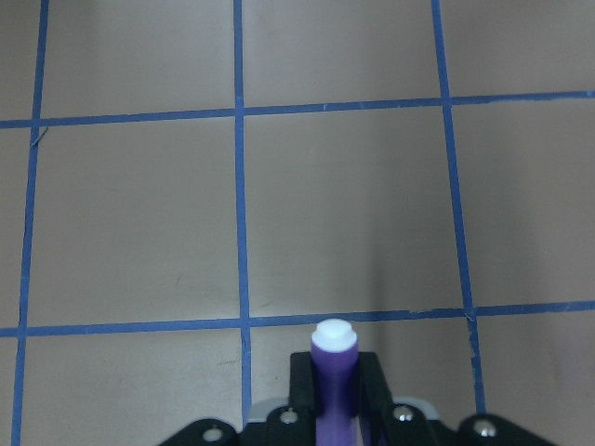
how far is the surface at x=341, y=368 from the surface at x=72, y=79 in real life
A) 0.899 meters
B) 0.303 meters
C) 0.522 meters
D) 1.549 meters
C
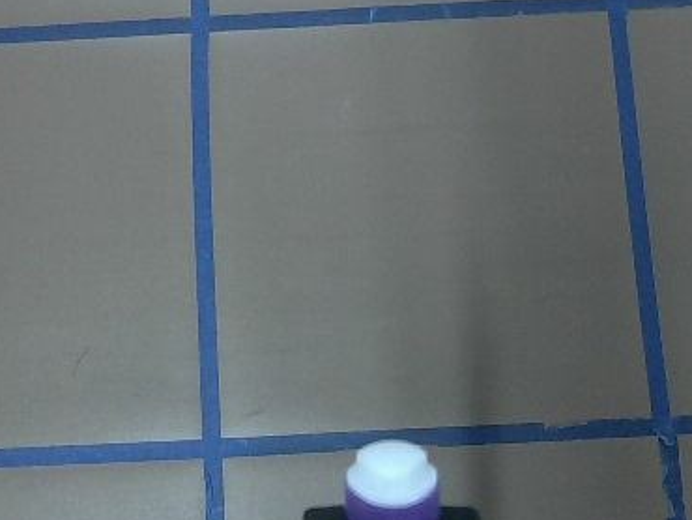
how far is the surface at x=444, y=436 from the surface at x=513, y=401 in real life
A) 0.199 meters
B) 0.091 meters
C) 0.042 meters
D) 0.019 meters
C
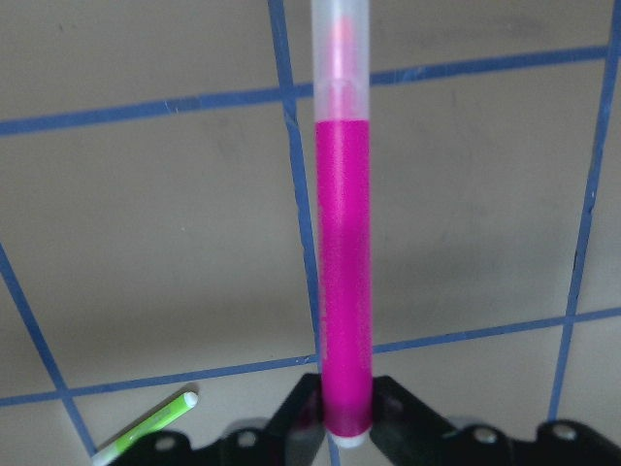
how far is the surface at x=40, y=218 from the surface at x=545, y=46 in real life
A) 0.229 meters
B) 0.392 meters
B
